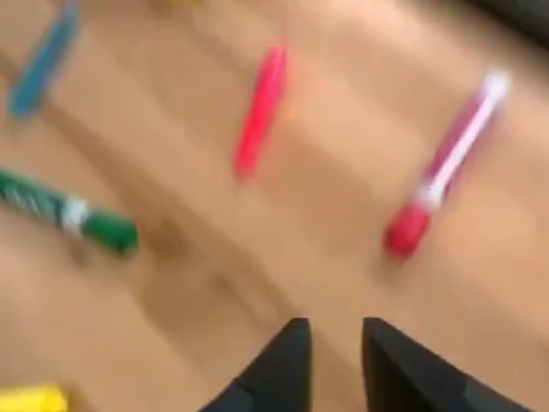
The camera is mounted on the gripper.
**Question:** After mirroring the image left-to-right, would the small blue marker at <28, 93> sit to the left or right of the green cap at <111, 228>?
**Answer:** right

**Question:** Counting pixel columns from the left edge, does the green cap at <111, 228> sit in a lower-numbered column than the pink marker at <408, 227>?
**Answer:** yes

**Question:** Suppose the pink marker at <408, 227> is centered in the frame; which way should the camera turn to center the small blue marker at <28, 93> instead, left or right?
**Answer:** left

